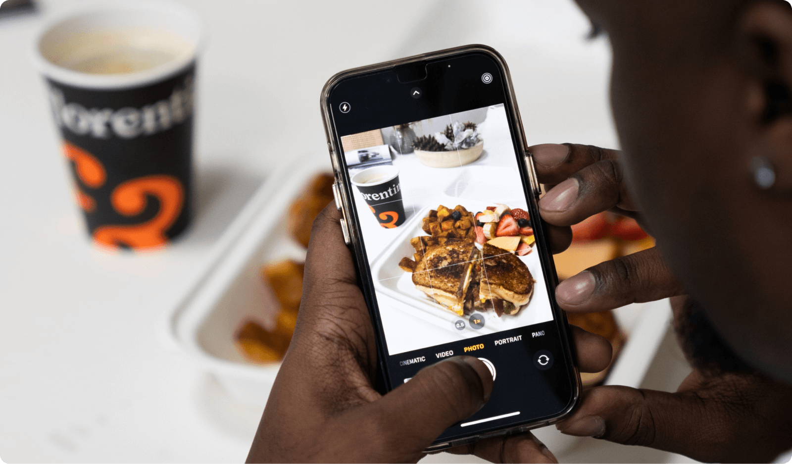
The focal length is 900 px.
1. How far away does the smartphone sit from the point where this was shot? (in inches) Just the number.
13.2
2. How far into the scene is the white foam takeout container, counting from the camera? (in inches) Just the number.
17.7
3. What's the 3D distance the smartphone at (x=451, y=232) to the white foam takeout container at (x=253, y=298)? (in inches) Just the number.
6.0
